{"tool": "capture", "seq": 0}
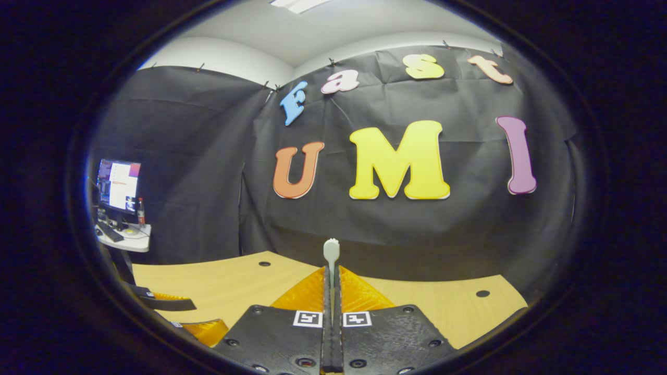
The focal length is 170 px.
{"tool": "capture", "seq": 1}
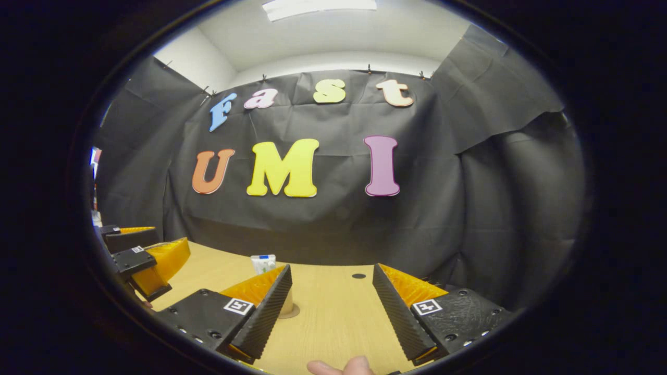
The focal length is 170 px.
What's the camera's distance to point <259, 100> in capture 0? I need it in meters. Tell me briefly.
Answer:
Roughly 1.121 meters.
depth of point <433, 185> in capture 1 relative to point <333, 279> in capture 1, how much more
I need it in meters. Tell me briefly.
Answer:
By about 0.143 meters.
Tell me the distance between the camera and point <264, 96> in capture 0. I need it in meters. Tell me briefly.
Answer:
Roughly 1.147 meters.
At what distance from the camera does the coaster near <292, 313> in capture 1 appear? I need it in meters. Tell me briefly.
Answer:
0.308 meters from the camera.
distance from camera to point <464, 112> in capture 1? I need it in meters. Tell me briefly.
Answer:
Close to 0.591 meters.
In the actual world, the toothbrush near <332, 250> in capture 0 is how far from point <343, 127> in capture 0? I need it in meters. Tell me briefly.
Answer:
About 0.731 meters apart.
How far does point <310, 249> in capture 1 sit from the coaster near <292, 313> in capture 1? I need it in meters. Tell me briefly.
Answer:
I'd say 0.419 meters.
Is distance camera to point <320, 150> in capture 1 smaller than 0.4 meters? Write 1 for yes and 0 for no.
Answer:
0
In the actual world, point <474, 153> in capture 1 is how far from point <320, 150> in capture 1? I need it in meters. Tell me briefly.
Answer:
It comes to 0.782 meters.
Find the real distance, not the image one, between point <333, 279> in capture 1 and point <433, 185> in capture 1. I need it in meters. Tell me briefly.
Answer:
Estimated: 0.647 meters.
